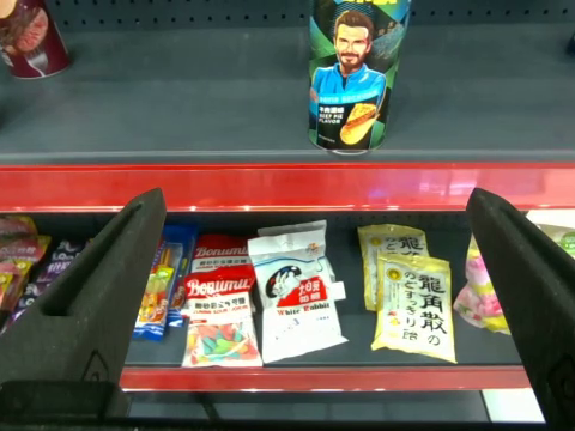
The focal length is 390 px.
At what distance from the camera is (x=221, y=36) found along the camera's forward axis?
51.7cm

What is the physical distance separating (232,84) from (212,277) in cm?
39.0

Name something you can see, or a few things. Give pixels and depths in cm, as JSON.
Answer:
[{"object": "white pack", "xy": [297, 293], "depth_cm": 68.1}, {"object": "green-and-black can", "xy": [351, 72], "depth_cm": 27.2}]

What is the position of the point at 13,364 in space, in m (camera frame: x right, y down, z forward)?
(-0.047, 0.026, 0.068)

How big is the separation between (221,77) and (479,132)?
0.885 ft

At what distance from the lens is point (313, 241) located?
2.402ft

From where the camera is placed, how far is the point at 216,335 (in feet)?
2.144

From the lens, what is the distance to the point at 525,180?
32.5 cm

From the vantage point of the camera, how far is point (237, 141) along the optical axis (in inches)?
13.35

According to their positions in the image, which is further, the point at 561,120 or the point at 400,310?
the point at 400,310

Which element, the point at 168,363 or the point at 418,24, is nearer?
the point at 418,24

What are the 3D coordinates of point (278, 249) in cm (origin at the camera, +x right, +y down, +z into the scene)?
(-1.6, 6.2, 71.9)

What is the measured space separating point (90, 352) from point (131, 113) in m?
0.346

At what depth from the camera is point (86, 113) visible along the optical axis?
1.259 feet

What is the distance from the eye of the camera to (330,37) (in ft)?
0.859

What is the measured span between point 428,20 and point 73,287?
1.880ft

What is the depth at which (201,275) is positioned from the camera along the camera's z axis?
0.711 meters

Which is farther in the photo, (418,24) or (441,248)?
(441,248)
